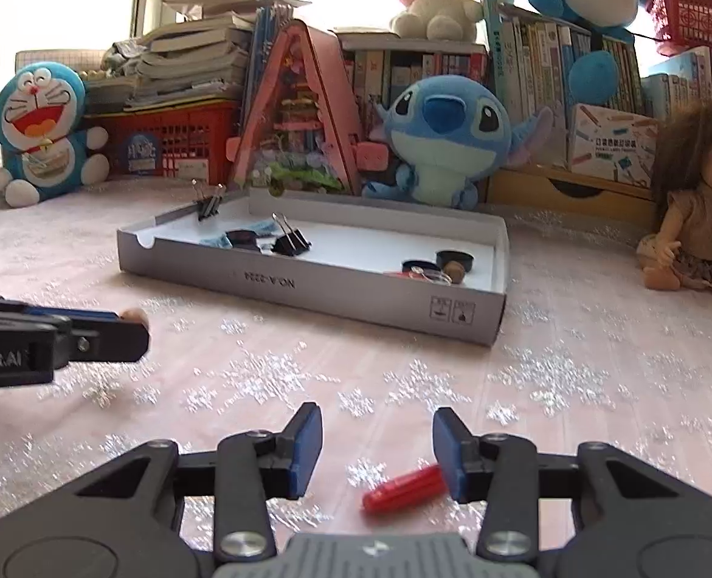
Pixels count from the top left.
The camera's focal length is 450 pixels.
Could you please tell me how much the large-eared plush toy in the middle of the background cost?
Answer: I'm sorry, but I can't tell the plush toy's price from the photo.
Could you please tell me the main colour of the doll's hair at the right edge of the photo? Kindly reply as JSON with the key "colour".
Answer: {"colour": "brown"}
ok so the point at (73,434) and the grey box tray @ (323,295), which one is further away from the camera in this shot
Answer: the grey box tray @ (323,295)
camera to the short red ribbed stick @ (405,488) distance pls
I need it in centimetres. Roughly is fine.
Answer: 15 cm
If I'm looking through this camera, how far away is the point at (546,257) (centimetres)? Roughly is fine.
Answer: 46 cm
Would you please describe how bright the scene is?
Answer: The scene is brightly lit, with very bright light in the background at the upper left.
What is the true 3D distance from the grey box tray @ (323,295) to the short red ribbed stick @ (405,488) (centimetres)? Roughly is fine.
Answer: 16 cm
